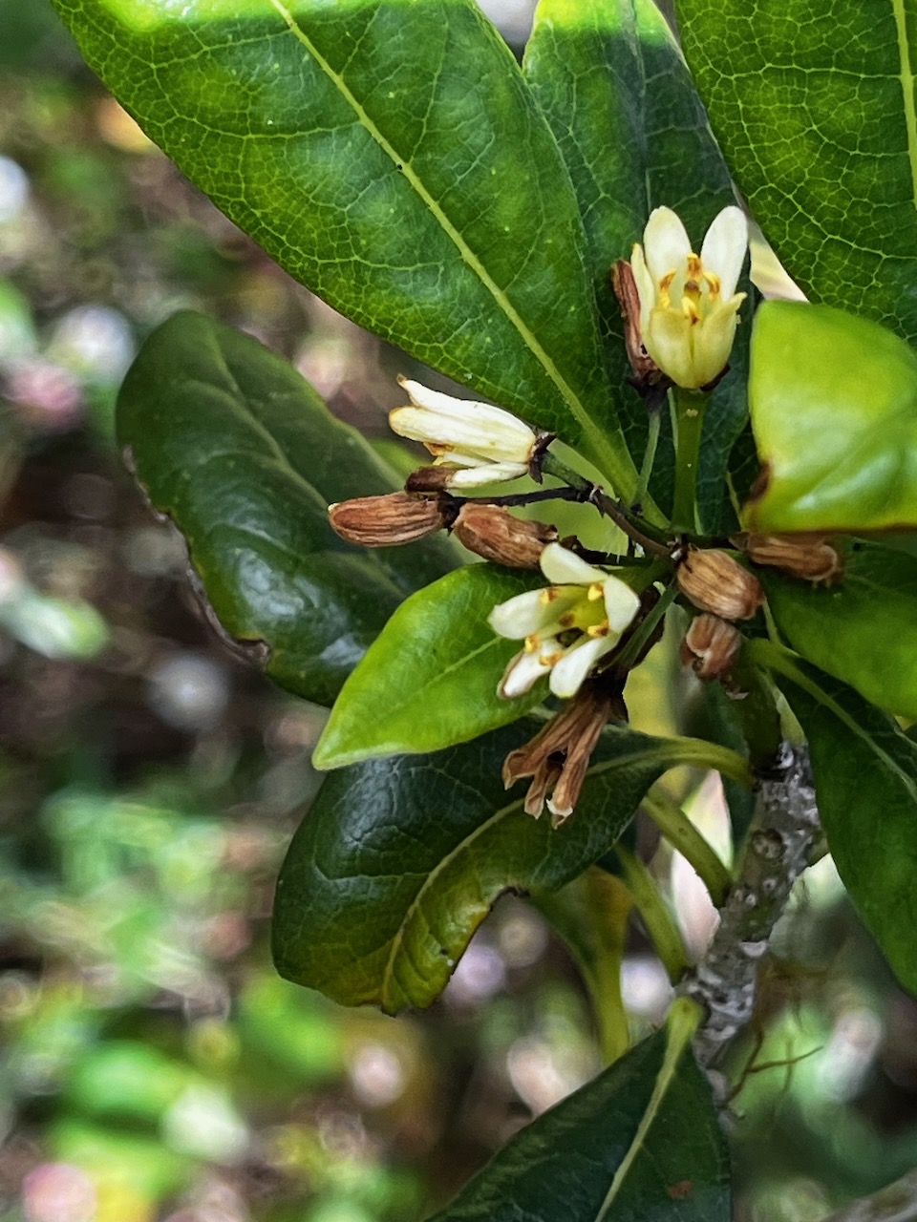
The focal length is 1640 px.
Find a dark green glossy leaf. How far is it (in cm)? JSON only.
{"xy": [439, 860], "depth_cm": 12.7}
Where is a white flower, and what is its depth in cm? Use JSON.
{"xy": [690, 295], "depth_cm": 10.3}
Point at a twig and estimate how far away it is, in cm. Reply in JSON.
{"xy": [756, 904], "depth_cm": 13.3}
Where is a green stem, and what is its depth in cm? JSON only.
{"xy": [688, 453], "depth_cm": 10.2}
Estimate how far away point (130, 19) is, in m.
0.099
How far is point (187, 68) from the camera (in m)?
0.100
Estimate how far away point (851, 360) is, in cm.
8.8
